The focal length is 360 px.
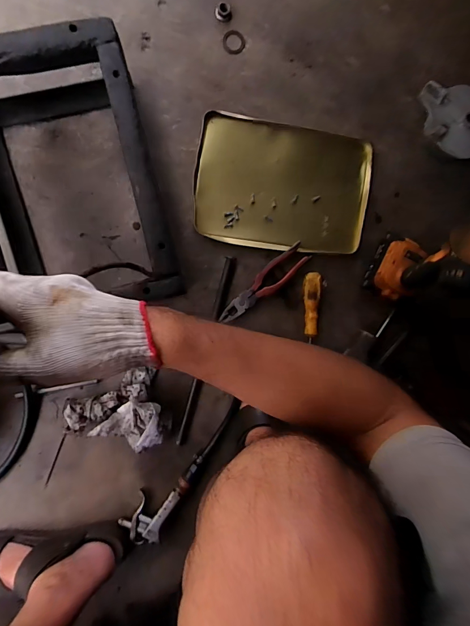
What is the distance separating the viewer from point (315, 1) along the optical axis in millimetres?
642

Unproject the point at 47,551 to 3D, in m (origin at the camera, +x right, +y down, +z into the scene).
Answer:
(-0.299, 0.380, 0.570)

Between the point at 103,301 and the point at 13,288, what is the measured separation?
5.8 cm

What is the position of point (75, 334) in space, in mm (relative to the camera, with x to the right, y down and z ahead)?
(-107, 14, 241)

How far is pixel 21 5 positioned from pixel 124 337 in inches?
26.59

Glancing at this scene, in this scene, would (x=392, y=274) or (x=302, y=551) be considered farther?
(x=392, y=274)

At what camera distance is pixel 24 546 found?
595 mm

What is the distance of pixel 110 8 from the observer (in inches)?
23.52

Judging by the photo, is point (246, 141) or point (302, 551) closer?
point (302, 551)

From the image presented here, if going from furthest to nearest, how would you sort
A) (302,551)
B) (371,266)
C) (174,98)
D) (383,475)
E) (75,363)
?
(371,266)
(174,98)
(383,475)
(75,363)
(302,551)

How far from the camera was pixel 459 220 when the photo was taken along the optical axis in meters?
0.564

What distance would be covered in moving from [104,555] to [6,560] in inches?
6.06

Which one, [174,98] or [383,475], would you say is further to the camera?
[174,98]

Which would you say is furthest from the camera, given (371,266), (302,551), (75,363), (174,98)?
(371,266)

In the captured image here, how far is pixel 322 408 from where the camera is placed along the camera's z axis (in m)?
0.309

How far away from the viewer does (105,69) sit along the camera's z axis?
17.88 inches

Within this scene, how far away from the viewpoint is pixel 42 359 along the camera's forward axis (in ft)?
0.761

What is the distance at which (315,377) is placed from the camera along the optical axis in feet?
0.994

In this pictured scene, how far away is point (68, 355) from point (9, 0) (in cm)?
69.0

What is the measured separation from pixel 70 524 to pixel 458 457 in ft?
2.090

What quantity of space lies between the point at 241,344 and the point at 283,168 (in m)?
0.462

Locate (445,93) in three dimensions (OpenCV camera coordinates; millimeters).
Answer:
(376, -392, 638)

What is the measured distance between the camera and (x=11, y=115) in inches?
23.05
